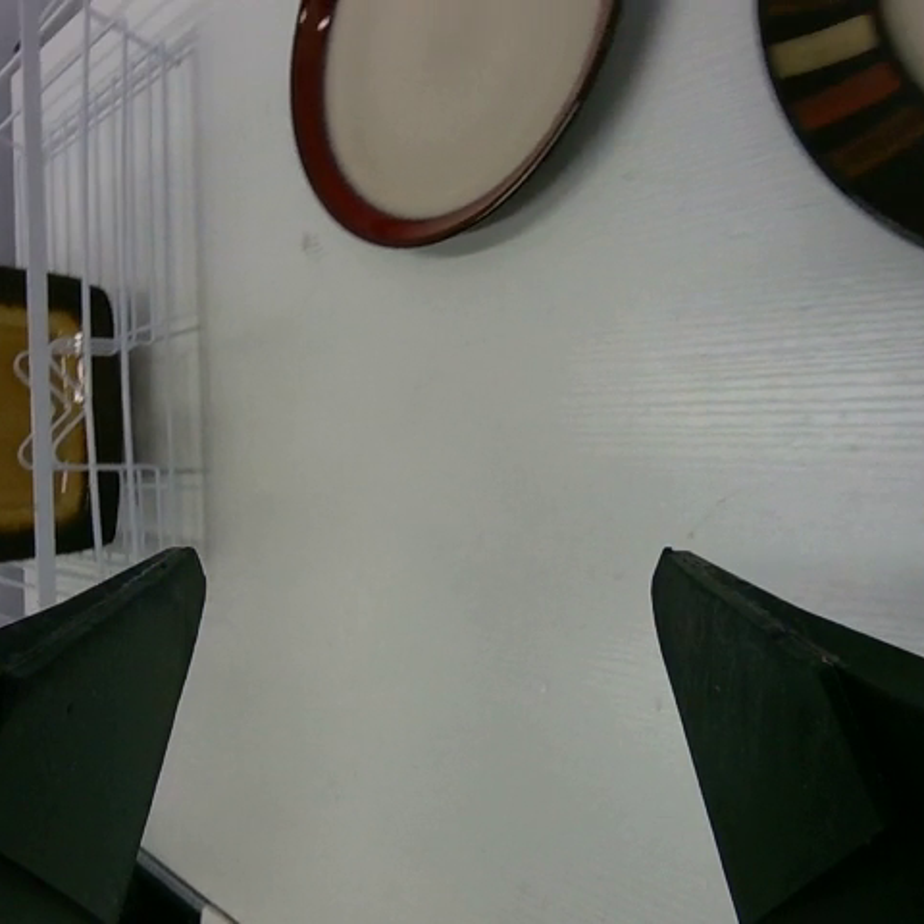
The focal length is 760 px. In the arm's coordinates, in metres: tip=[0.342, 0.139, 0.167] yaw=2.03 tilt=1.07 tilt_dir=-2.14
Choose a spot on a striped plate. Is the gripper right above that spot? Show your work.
Striped plate: at (911, 97)
Where the gripper would land: (748, 516)
Error right in the image ≈ 0.055 m
Error up in the image ≈ 0.125 m
Image right, in the arm's axes = (cos(yaw), sin(yaw)) = (cos(2.03), sin(2.03)) = (-0.443, 0.896)
Image up, in the arm's axes = (-sin(yaw), cos(yaw)) = (-0.896, -0.443)
Move = error right × image right + error up × image up = 0.055 × (-0.443, 0.896) + 0.125 × (-0.896, -0.443) = (-0.136, -0.006) m
New position = tip + move = (0.342, 0.139) + (-0.136, -0.006) = (0.206, 0.133) m
Distance to move = √((-0.136)² + (-0.006)²) = 0.136 m
Lined up (within 0.02 m)? 0.136 ≥ 0.02, so no
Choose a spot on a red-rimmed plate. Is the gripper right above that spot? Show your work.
Red-rimmed plate: at (457, 97)
Where the gripper would land: (748, 516)
Error right in the image ≈ -0.126 m
Error up in the image ≈ 0.186 m
Image right, in the arm's axes = (cos(yaw), sin(yaw)) = (cos(2.03), sin(2.03)) = (-0.443, 0.896)
Image up, in the arm's axes = (-sin(yaw), cos(yaw)) = (-0.896, -0.443)
Move = error right × image right + error up × image up = -0.126 × (-0.443, 0.896) + 0.186 × (-0.896, -0.443) = (-0.111, -0.195) m
New position = tip + move = (0.342, 0.139) + (-0.111, -0.195) = (0.231, -0.056) m
Distance to move = √((-0.111)² + (-0.195)²) = 0.224 m
Lined up (within 0.02 m)? 0.224 ≥ 0.02, so no
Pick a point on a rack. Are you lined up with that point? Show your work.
Rack: at (37, 289)
Where the gripper would land: (748, 516)
Error right in the image ≈ -0.355 m
Error up in the image ≈ 0.119 m
Image right, in the arm's axes = (cos(yaw), sin(yaw)) = (cos(2.03), sin(2.03)) = (-0.443, 0.896)
Image up, in the arm's axes = (-sin(yaw), cos(yaw)) = (-0.896, -0.443)
Move = error right × image right + error up × image up = -0.355 × (-0.443, 0.896) + 0.119 × (-0.896, -0.443) = (0.051, -0.371) m
New position = tip + move = (0.342, 0.139) + (0.051, -0.371) = (0.393, -0.232) m
Distance to move = √(0.051² + (-0.371)²) = 0.374 m
Lined up (within 0.02 m)? 0.374 ≥ 0.02, so no
